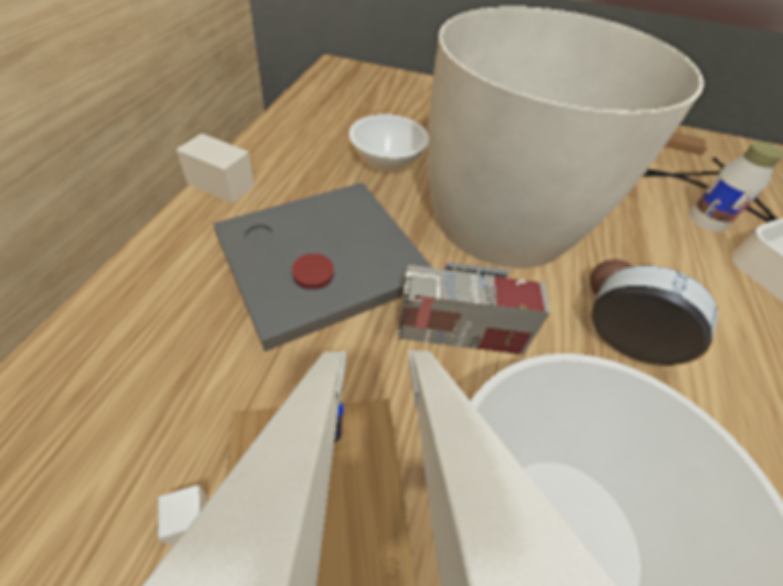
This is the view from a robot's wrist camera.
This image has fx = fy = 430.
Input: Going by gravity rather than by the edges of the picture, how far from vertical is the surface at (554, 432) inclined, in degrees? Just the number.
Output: 31
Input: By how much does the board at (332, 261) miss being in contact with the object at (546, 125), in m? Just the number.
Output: 0.042
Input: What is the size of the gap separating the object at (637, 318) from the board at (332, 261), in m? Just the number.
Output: 0.137
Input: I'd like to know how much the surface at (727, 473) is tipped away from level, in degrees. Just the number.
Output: 63
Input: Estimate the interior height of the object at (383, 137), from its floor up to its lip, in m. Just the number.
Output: 0.036
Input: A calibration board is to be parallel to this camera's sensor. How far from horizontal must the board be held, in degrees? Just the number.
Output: 39
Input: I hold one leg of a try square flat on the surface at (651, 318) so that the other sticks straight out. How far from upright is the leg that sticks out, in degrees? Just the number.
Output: 90
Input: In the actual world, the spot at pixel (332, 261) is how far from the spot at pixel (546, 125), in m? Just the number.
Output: 0.216
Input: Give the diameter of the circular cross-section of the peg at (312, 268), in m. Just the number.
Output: 0.039
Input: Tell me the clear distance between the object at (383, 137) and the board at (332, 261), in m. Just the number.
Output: 0.030
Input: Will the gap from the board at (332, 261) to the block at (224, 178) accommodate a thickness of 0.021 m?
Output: Yep
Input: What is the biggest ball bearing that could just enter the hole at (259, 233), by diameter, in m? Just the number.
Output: 0.028
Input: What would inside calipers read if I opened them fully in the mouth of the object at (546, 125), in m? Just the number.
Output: 0.208
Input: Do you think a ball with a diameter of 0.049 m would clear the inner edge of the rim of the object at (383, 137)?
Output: Yep
